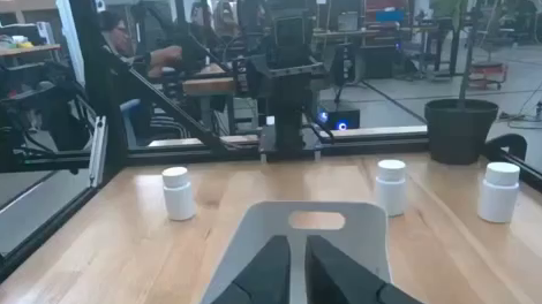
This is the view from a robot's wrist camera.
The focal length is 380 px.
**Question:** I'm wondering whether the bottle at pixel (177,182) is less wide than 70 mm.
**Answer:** yes

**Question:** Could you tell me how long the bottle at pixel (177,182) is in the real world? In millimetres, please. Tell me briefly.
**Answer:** Roughly 76 mm at its longest.

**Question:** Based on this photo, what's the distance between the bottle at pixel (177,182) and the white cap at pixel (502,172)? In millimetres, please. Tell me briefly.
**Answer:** The distance is about 423 mm.

